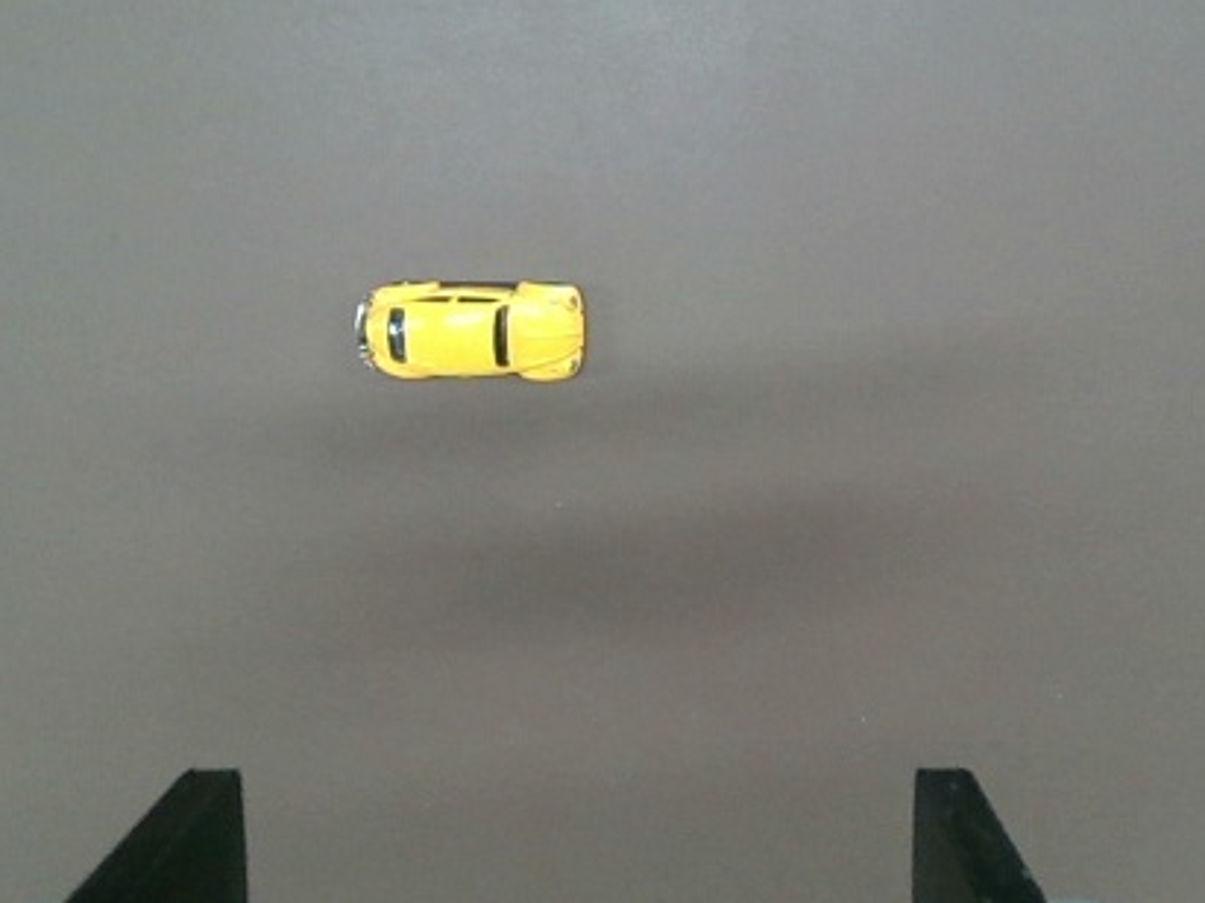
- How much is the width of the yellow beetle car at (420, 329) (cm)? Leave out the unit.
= 4.5
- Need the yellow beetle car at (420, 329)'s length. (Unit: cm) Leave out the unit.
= 10.8
